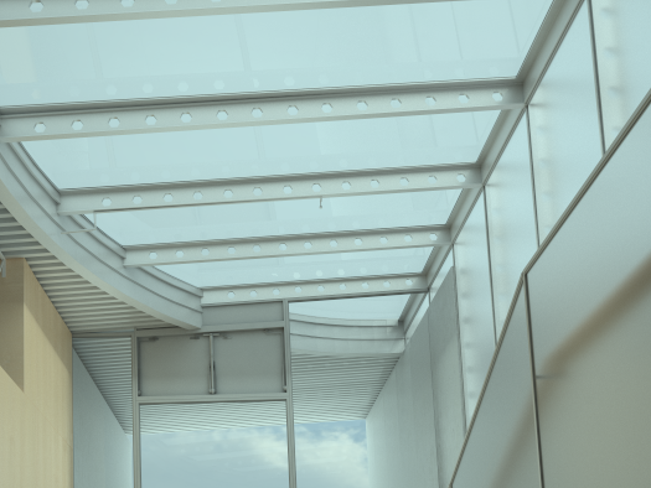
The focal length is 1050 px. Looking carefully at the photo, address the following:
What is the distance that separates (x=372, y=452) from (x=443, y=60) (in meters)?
6.00

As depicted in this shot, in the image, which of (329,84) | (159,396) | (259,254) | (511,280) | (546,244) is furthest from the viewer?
(159,396)

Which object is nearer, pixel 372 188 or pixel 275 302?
pixel 372 188

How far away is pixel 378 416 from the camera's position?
13.8m

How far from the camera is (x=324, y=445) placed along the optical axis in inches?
534

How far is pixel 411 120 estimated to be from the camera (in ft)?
33.6

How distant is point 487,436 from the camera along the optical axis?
165 inches

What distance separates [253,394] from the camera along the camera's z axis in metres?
13.7

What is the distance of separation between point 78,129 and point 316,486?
5803mm

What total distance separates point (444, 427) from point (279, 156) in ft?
14.4

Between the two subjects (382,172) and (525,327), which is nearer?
(525,327)

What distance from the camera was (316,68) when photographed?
9185mm

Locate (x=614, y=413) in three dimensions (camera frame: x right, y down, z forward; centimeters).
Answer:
(77, 44, 277)

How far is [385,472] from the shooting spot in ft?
44.2

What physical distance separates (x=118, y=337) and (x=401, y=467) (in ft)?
13.3

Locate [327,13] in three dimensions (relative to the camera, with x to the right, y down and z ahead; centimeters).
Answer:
(3, -166, 844)

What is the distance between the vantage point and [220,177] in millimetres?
10972

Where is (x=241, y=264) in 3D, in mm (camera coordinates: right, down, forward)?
(-1050, 278, 13464)

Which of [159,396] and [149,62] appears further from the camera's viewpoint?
[159,396]

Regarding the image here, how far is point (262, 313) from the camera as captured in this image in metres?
14.2

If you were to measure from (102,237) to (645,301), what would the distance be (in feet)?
32.5

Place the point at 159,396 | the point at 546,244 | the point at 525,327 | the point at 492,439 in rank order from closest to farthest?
1. the point at 546,244
2. the point at 525,327
3. the point at 492,439
4. the point at 159,396

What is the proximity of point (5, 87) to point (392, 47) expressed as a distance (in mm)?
3093
